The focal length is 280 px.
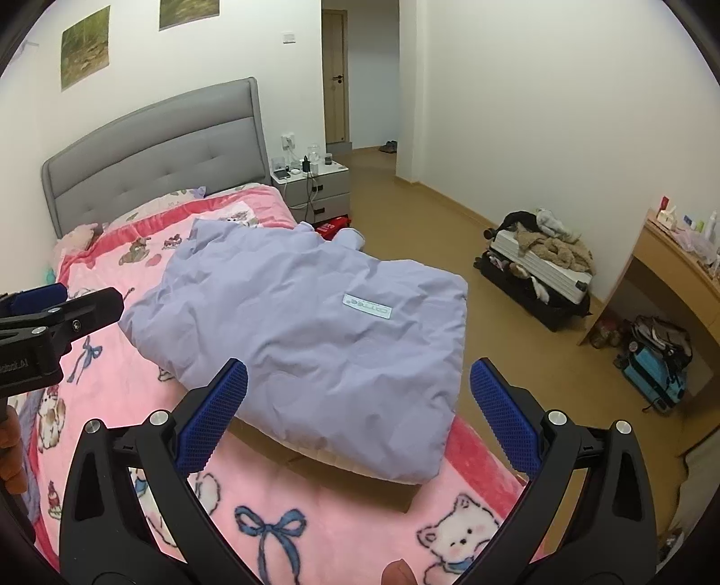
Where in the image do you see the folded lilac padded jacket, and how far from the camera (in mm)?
(315, 324), 300 mm

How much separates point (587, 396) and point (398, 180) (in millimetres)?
2557

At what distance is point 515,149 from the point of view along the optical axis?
147.4 cm

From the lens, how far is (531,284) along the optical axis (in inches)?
48.50

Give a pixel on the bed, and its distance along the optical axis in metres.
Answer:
(148, 135), 1.016 metres

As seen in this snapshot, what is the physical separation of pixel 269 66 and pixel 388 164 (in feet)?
6.84

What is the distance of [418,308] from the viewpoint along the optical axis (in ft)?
1.12

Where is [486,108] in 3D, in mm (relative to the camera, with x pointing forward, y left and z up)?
(1507, -896, 1292)

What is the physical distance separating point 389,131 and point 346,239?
335.0 centimetres

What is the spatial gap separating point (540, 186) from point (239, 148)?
1.87 metres

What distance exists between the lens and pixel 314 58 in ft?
4.44

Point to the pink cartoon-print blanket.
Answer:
(315, 530)

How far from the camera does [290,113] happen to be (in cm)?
151.0

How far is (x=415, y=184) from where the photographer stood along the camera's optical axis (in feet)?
8.33

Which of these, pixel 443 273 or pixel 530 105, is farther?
pixel 530 105

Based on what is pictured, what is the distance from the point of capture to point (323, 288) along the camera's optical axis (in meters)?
0.33

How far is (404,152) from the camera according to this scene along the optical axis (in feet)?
7.80

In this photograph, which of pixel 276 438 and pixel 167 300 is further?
pixel 167 300

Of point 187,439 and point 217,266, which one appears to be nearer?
point 187,439

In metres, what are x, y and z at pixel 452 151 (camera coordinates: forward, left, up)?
(1.971, -0.749, 1.126)
